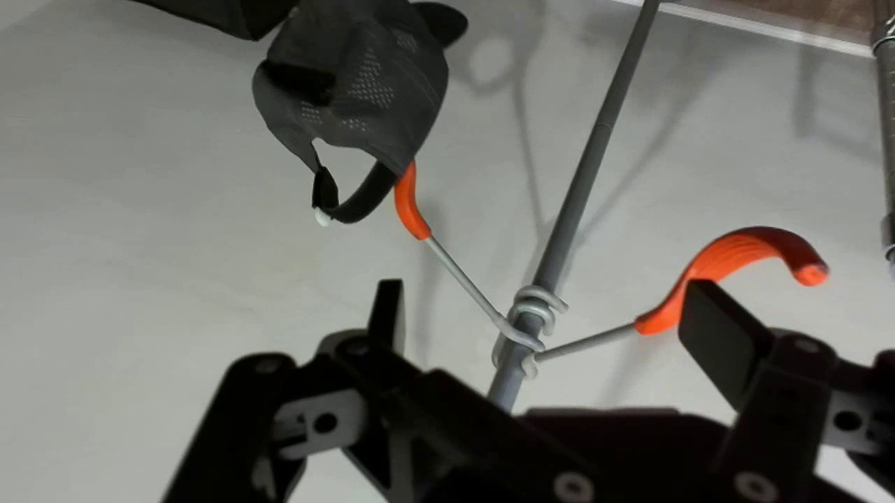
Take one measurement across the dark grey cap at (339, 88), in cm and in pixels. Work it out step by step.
Physical size ≈ 13.0 cm
Edge pixels: (269, 48), (426, 138)
Size in pixels = sqrt((426 - 269)^2 + (138 - 48)^2) = 181 px
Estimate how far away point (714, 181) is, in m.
0.888
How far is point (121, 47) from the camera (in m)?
1.081
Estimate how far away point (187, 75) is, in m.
1.031
